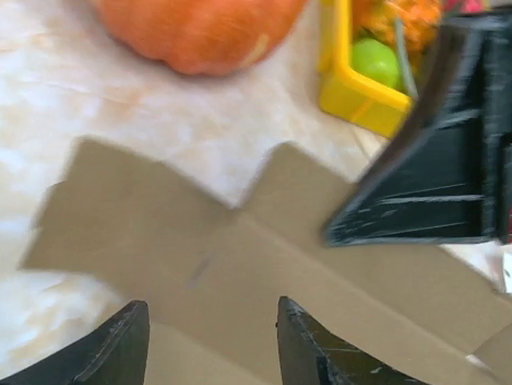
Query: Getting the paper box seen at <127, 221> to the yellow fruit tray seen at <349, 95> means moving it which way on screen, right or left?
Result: right
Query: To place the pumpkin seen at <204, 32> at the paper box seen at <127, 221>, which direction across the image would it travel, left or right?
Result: left
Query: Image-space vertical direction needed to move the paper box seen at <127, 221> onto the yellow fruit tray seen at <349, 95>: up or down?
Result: up
